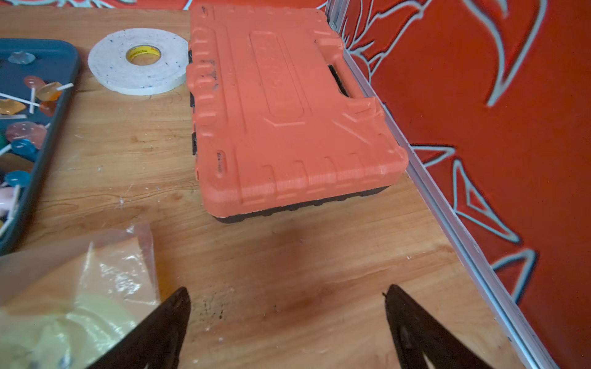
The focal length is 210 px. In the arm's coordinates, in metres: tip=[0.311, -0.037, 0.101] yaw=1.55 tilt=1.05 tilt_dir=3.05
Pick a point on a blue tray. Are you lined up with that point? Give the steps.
Blue tray: at (56, 64)
Going straight down, the gripper lands at: (277, 308)
Error right in the picture ≈ -0.286 m
Error up in the picture ≈ 0.237 m
Picture right, in the arm's axes = (cos(yaw), sin(yaw)) = (cos(1.55), sin(1.55)) = (0.021, 1.000)
Picture up, in the arm's axes = (-sin(yaw), cos(yaw)) = (-1.000, 0.021)
Move = error right × picture right + error up × picture up = -0.286 × (0.021, 1.000) + 0.237 × (-1.000, 0.021) = (-0.243, -0.281) m
New position = tip + move = (0.311, -0.037) + (-0.243, -0.281) = (0.068, -0.318) m
Distance to move = √((-0.243)² + (-0.281)²) = 0.371 m
Lined up (within 0.02 m)? 0.371 ≥ 0.02, so no
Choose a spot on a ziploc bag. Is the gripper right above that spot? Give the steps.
Ziploc bag: at (78, 287)
Going straight down, the gripper lands at: (277, 308)
Error right in the picture ≈ -0.139 m
Error up in the picture ≈ 0.008 m
Picture right, in the arm's axes = (cos(yaw), sin(yaw)) = (cos(1.55), sin(1.55)) = (0.021, 1.000)
Picture up, in the arm's axes = (-sin(yaw), cos(yaw)) = (-1.000, 0.021)
Move = error right × picture right + error up × picture up = -0.139 × (0.021, 1.000) + 0.008 × (-1.000, 0.021) = (-0.011, -0.139) m
New position = tip + move = (0.311, -0.037) + (-0.011, -0.139) = (0.300, -0.176) m
Distance to move = √((-0.011)² + (-0.139)²) = 0.139 m
Lined up (within 0.02 m)? 0.139 ≥ 0.02, so no
